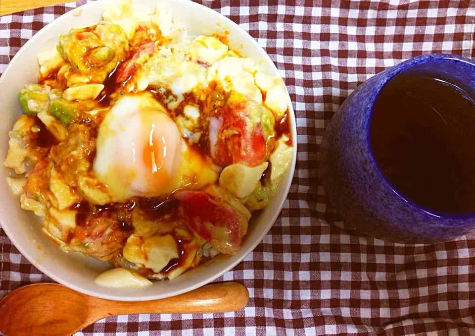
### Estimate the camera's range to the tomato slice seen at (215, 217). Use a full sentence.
The range from the camera to the tomato slice seen at (215, 217) is 26 cm.

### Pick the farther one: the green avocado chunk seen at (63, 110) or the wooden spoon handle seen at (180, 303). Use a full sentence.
When the green avocado chunk seen at (63, 110) and the wooden spoon handle seen at (180, 303) are compared by camera distance, the farther is the wooden spoon handle.

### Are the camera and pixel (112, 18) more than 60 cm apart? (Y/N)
N

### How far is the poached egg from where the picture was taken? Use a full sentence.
From the viewpoint of this photo, the poached egg is 26 cm away.

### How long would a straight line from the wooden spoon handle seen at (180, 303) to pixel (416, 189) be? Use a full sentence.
Between the wooden spoon handle seen at (180, 303) and pixel (416, 189), the distance is 16 cm.

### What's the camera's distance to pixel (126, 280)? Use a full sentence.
Pixel (126, 280) appears at a camera distance of 27 cm.

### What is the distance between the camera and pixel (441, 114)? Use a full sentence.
The photo places pixel (441, 114) at a depth of 24 cm.

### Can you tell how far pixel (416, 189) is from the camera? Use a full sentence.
The range from the camera to pixel (416, 189) is 24 cm.

